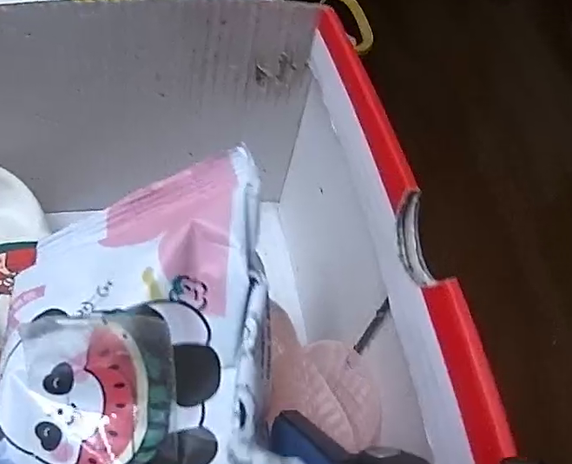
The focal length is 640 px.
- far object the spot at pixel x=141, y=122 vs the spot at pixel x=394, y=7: the spot at pixel x=394, y=7
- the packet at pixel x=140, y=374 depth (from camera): 0.122 m
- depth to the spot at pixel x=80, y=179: 0.257 m
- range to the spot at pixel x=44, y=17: 0.198 m
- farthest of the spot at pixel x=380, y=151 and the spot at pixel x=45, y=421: the spot at pixel x=380, y=151
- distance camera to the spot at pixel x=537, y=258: 1.343 m
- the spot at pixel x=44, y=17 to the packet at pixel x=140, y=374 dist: 0.136 m
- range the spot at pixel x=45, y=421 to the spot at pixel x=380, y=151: 0.117 m
